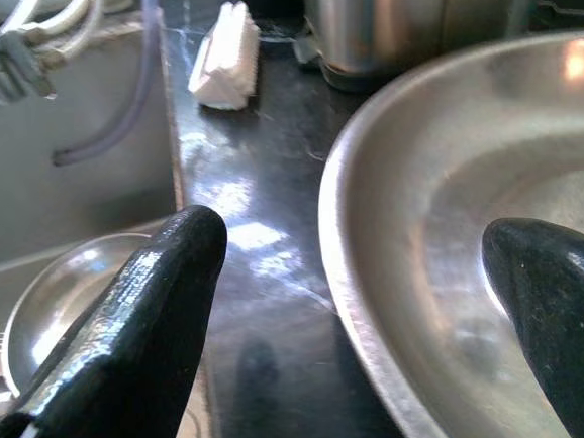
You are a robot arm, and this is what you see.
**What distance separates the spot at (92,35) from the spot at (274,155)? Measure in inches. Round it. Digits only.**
7

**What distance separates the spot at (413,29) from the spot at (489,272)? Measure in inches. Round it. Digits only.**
6

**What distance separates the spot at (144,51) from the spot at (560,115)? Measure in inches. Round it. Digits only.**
13

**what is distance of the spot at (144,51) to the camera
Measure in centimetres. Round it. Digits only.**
35

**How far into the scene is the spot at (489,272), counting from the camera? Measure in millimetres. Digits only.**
101

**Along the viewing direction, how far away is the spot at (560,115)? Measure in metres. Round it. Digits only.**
0.16

